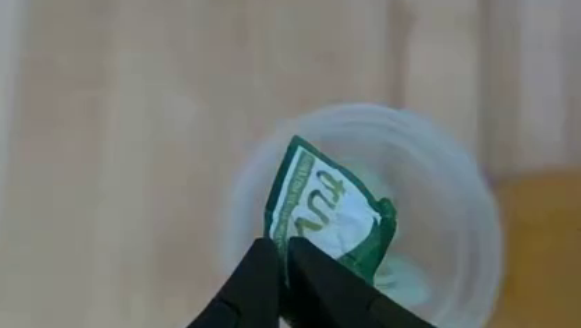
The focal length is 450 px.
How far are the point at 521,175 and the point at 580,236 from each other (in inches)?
2.93

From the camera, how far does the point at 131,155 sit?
210 millimetres

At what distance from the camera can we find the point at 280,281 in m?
0.09

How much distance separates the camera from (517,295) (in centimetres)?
20.0

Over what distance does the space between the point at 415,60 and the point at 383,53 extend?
17 mm

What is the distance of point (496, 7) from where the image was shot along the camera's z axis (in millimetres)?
249

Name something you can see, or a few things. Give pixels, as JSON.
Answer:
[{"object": "packet", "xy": [329, 214]}]

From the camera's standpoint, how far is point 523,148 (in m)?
0.24

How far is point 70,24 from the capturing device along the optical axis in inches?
8.30

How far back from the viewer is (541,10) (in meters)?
0.25

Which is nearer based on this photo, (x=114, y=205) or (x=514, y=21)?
(x=114, y=205)

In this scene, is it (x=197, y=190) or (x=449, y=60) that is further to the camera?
(x=449, y=60)

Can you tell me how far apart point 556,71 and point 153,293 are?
23.2 cm

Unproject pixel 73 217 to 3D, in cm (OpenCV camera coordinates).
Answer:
(-10.3, 2.5, 20.2)

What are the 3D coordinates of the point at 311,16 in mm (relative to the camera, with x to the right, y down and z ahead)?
(10, -74, 232)

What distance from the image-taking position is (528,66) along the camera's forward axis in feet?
0.81

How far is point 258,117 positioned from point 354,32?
66mm

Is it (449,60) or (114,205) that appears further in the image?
(449,60)
